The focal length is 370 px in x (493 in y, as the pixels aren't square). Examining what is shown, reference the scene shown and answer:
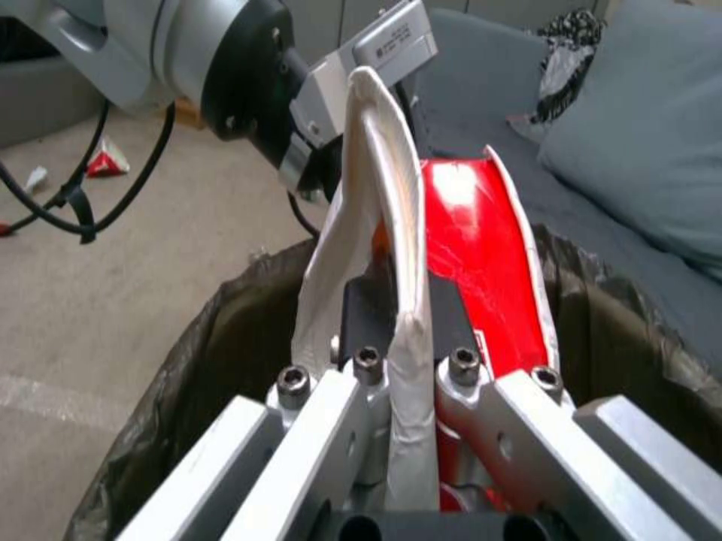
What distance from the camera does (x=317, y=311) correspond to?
0.167m

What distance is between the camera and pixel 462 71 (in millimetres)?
1493

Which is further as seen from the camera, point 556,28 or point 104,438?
point 556,28

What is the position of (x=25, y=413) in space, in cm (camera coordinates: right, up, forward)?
(-52.4, -17.1, 56.7)

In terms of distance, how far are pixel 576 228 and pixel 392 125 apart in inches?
29.83

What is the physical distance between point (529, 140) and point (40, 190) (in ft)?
4.973

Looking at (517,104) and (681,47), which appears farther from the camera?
(517,104)

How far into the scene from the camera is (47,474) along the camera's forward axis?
512 millimetres

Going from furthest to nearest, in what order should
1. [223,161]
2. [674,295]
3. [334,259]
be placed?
[223,161] → [674,295] → [334,259]

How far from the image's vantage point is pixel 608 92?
37.18 inches

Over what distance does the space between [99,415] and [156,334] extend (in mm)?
164

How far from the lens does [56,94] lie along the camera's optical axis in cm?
119.5

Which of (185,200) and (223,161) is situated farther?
(223,161)

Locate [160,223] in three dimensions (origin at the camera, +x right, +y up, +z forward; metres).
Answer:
(-0.560, 0.093, 1.016)

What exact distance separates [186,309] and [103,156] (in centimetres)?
63.2

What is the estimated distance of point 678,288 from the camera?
64.6 cm

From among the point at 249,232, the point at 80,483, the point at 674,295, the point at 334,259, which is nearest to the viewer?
the point at 334,259

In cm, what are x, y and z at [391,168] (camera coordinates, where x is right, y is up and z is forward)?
(1.0, 2.4, 12.1)

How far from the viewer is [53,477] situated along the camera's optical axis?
511 millimetres

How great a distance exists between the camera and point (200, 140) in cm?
150.7

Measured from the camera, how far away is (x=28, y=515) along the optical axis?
472 mm

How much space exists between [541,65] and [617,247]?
0.941 m

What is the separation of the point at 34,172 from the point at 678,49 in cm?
165.5
